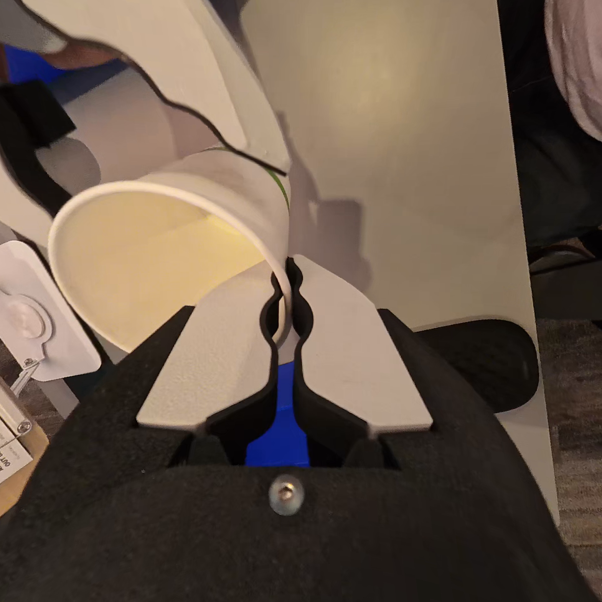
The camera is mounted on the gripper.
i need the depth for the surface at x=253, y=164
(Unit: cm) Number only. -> 14.1
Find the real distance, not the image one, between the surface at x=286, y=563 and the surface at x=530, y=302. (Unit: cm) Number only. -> 39.9
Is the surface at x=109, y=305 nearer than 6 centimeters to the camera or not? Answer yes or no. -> no
